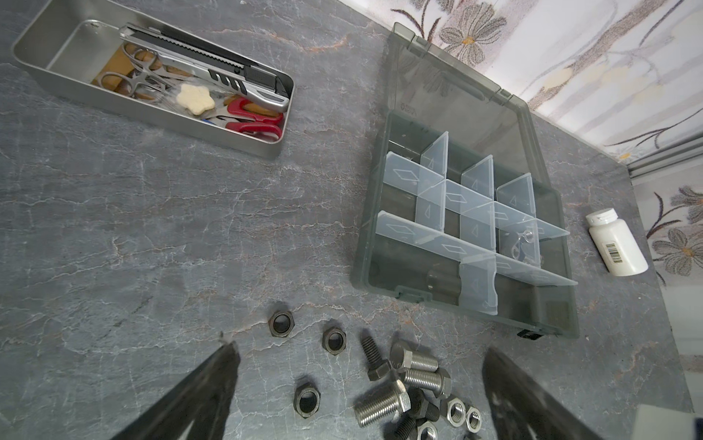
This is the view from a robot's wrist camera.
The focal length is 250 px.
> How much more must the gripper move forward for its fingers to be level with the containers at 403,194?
about 23.2 cm
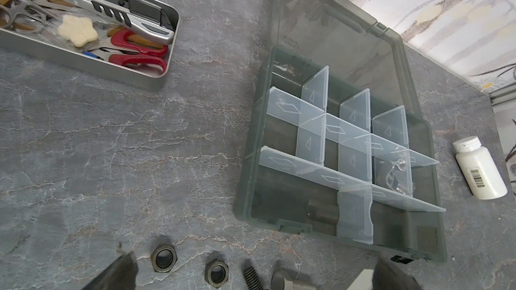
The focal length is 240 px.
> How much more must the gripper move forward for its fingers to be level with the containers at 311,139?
about 19.0 cm
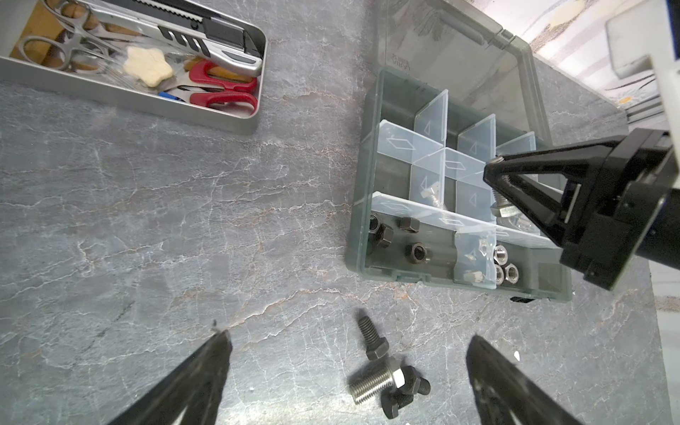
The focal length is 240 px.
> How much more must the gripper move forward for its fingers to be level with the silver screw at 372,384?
about 6.4 cm
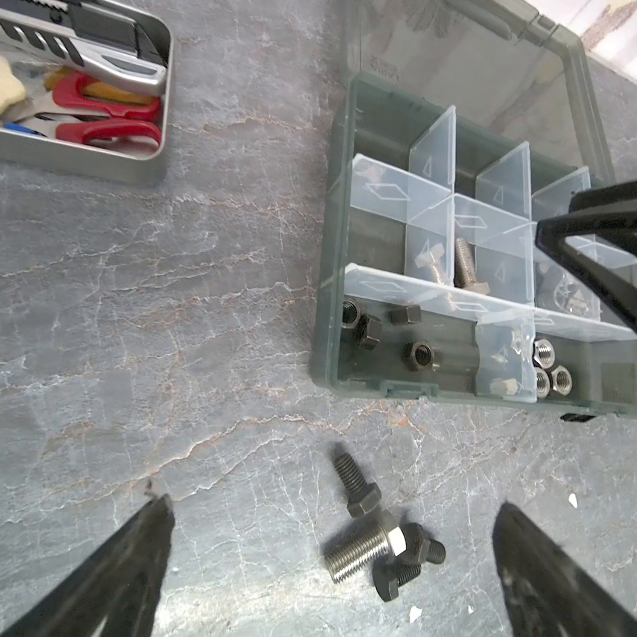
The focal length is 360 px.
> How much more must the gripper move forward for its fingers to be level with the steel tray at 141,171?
about 14.9 cm
